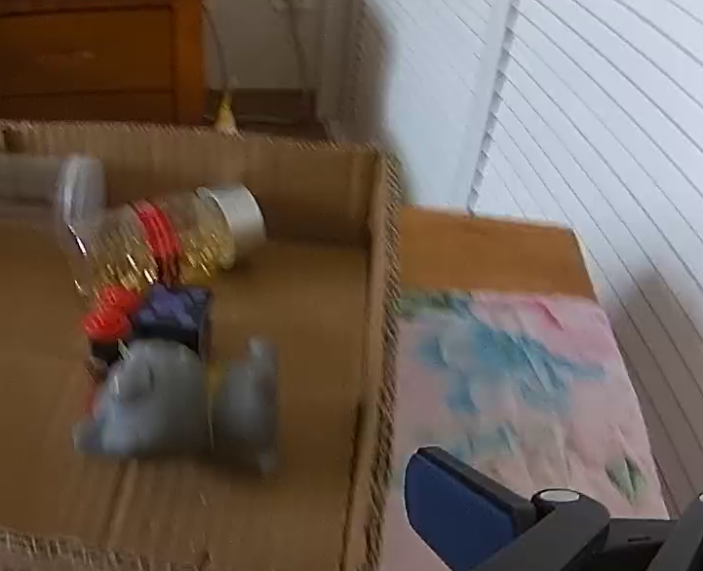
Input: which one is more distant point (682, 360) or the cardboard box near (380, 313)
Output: Point (682, 360)
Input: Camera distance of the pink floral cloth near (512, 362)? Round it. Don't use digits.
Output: Thirty-seven centimetres
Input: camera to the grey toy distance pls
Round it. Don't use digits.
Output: Twenty-five centimetres
